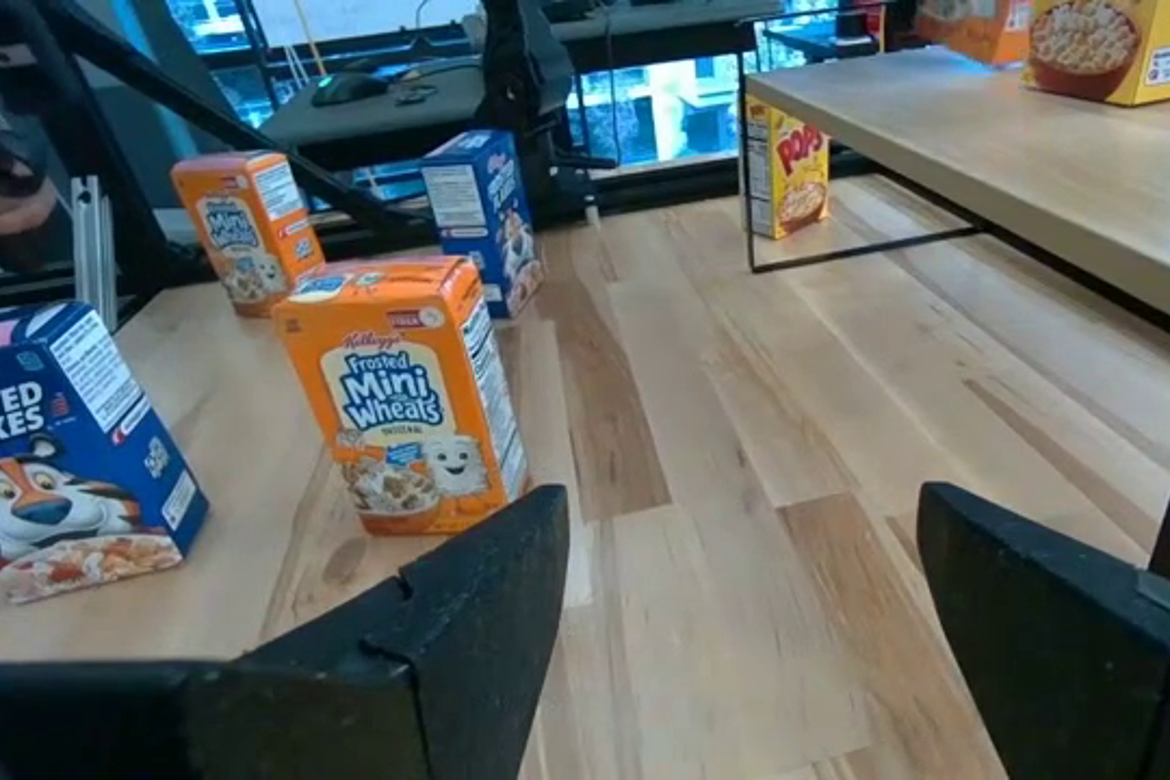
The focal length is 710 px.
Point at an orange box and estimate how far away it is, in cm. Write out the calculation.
Position in the image: (235, 185)
Endpoints: (203, 247), (305, 204)
Size in pixels = √((305 - 203)² + (247 - 204)²) = 111 px
Actual size ≈ 8.8 cm
Distance = focal length · actual size / size in pixels = 710 · 8.8 / 111 = 56.3 cm
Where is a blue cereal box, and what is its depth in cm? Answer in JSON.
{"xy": [92, 499], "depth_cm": 30.3}
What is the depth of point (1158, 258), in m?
0.176
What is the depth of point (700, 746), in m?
0.233
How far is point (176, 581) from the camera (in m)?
0.323
